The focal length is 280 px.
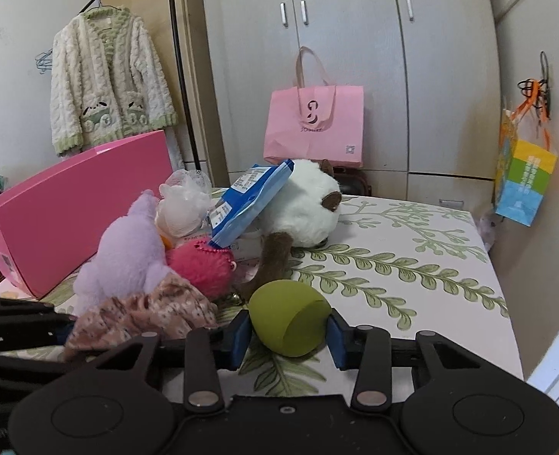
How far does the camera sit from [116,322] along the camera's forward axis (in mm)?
124

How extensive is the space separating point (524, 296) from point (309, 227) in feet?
2.25

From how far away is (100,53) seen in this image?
31.71 inches

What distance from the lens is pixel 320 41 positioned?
808 millimetres

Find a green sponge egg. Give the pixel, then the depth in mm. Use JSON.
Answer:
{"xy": [288, 318], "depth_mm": 121}

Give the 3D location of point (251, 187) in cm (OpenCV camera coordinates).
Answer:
(-2.1, -3.1, 21.4)

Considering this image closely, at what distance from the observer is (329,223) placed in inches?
9.16

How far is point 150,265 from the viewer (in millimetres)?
174

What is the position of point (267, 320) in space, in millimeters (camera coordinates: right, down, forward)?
(-5, 42, 125)

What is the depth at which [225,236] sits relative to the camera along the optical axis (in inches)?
8.13

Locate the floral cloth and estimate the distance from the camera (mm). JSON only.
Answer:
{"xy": [148, 313], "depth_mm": 136}

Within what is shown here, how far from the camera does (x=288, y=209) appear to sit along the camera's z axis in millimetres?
224

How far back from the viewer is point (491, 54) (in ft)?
2.01

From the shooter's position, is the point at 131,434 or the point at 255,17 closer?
the point at 131,434

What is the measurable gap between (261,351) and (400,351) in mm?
93

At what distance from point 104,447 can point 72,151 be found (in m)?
1.15

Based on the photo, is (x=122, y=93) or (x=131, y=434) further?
(x=122, y=93)

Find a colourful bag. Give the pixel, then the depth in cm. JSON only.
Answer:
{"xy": [523, 180], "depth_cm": 43.5}

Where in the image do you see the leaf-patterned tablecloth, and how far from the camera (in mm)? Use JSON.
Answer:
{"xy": [415, 271], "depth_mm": 207}

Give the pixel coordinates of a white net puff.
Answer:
(184, 202)

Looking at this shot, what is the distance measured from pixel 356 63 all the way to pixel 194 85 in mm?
720

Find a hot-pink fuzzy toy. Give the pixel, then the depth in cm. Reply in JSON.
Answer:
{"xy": [202, 266], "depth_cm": 18.4}

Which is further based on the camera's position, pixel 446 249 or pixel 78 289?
pixel 446 249
